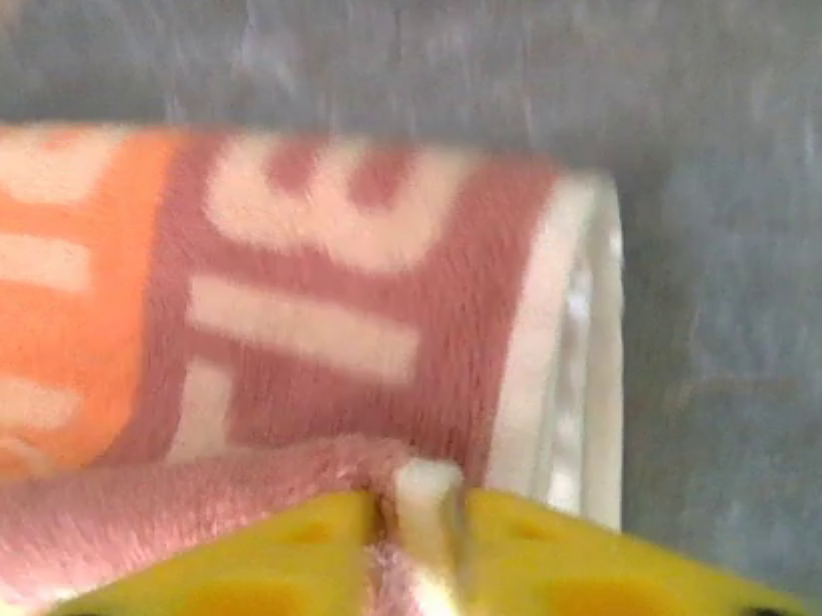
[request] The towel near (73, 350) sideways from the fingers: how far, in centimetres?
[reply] Left by 5 centimetres
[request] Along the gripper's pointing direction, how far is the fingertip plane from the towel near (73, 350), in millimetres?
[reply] 34 millimetres
